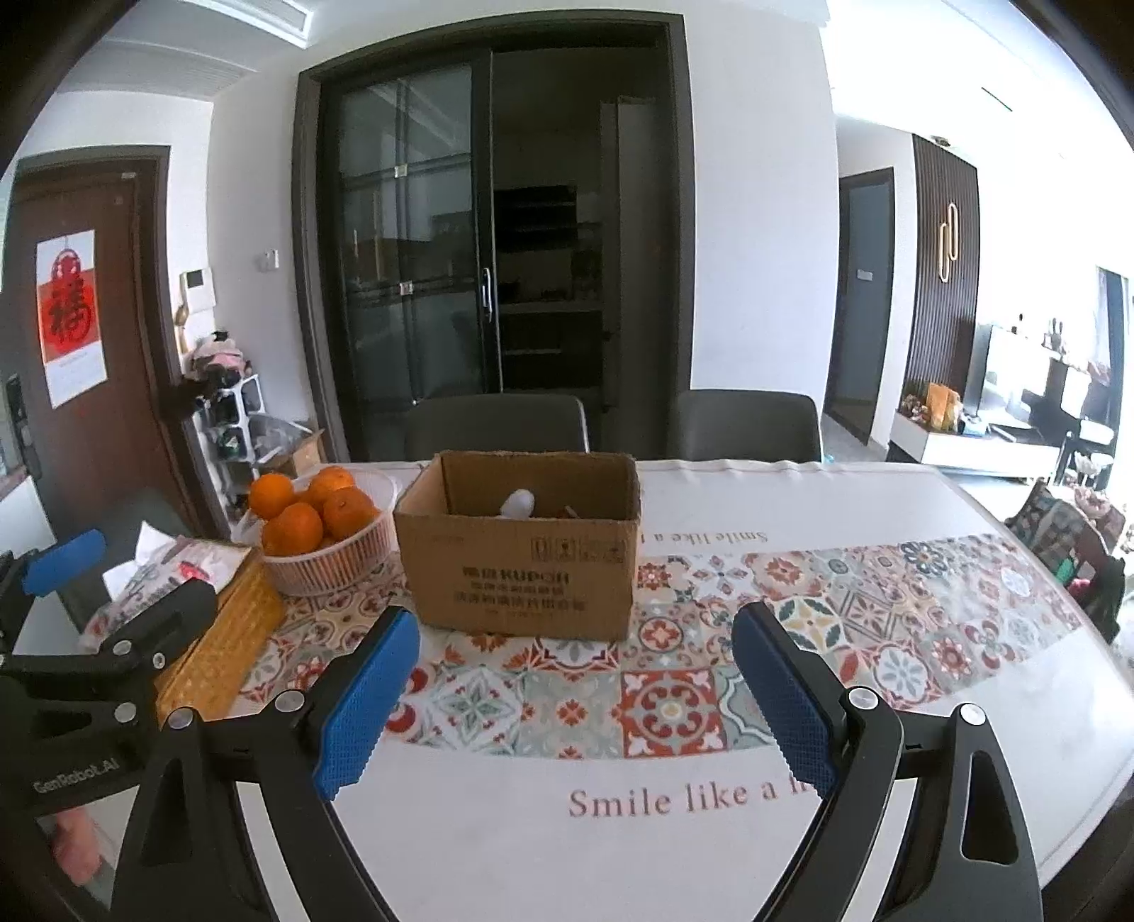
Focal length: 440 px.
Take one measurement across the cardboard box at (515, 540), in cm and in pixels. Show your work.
Actual span: about 20.4 cm
Opposite edges: (510, 633), (520, 453)
Span in pixels = sqrt((520 - 510)^2 + (633 - 453)^2) = 180 px
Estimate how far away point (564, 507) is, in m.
0.53
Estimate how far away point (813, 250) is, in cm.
129.0
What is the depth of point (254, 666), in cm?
37.9
